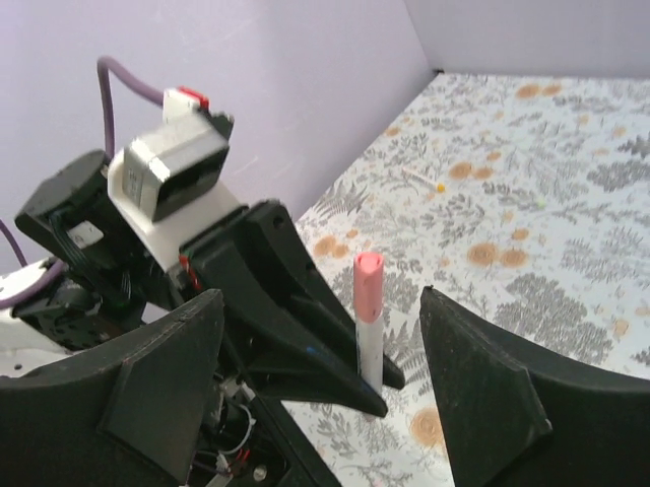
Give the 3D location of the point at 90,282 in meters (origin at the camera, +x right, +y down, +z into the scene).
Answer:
(-0.156, 0.023, 0.263)

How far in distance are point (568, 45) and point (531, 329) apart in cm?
49.2

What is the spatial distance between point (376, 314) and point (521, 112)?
25.49 inches

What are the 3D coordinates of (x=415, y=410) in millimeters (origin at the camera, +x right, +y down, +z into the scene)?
(105, 188, 460)

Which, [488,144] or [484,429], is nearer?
[484,429]

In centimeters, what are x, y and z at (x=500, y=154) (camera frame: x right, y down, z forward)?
(28.2, -15.0, 63.9)

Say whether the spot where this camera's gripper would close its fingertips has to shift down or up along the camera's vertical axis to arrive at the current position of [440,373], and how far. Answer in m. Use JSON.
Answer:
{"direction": "down", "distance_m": 0.020}

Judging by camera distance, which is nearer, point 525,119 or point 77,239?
point 77,239

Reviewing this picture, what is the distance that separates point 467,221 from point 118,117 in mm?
555

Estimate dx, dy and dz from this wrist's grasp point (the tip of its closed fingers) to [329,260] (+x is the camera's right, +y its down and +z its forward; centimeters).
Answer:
(0.9, 0.2, 54.4)

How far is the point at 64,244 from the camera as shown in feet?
0.768

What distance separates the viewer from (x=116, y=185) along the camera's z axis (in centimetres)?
18.4

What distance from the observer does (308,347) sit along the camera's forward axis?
0.204 meters

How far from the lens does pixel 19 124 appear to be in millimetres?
547

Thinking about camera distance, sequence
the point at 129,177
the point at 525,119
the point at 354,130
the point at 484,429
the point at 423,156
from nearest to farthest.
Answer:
1. the point at 484,429
2. the point at 129,177
3. the point at 525,119
4. the point at 423,156
5. the point at 354,130

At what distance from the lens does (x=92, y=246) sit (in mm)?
242

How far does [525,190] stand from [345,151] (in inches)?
15.92

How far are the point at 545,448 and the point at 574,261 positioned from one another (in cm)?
48.3

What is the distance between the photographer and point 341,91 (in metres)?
0.811

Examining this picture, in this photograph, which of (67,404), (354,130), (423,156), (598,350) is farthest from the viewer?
(354,130)

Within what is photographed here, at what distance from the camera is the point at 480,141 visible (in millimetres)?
682

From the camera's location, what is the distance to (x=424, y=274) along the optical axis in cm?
57.3

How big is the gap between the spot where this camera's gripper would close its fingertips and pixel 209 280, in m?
0.067

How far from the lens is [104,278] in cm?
26.7

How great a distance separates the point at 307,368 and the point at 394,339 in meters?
0.344

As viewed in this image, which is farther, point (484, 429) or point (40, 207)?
point (40, 207)

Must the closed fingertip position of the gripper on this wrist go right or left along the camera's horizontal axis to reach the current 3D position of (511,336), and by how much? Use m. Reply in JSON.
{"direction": "right", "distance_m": 0.047}
